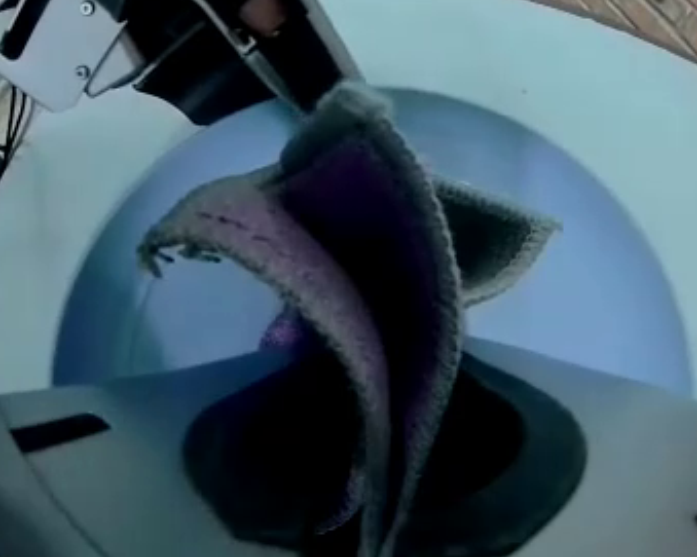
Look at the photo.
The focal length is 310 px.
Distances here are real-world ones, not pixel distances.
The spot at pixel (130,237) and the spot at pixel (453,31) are 27 centimeters apart.
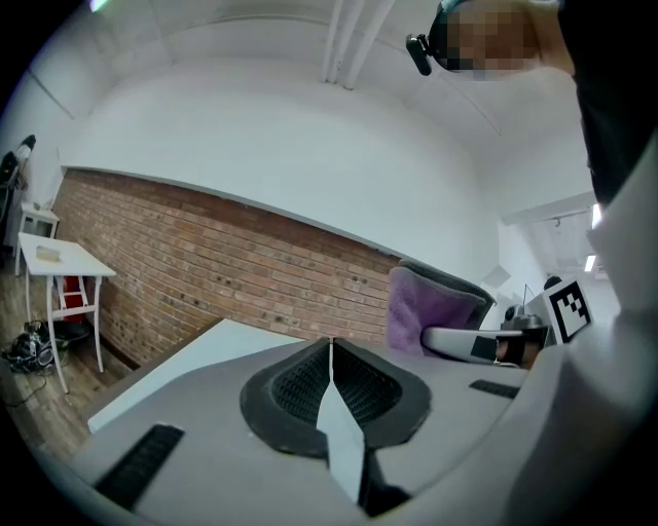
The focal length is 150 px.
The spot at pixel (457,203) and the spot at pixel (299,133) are 129 centimeters apart.
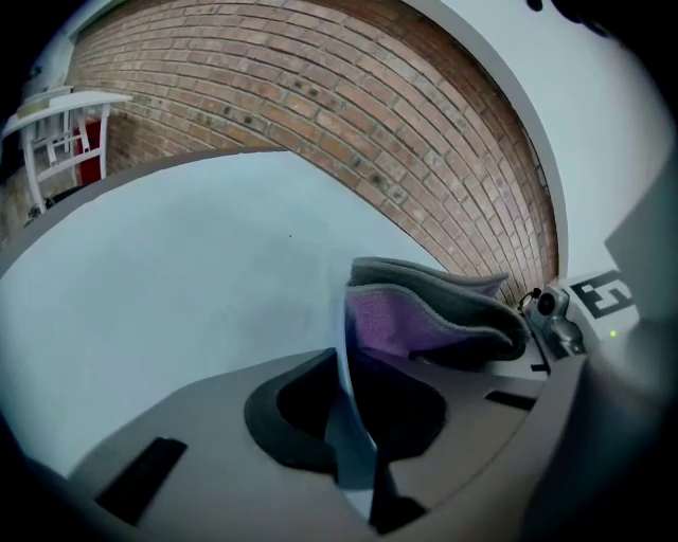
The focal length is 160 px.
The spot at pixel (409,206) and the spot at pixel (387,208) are 9 centimeters apart.
